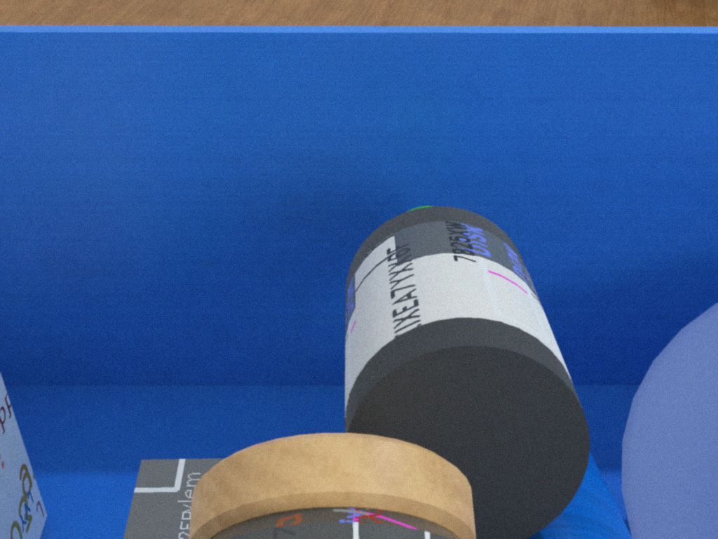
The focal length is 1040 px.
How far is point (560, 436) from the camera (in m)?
0.252
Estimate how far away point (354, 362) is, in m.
0.272
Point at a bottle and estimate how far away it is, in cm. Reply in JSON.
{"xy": [464, 365], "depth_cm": 24.4}
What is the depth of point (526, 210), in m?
0.417
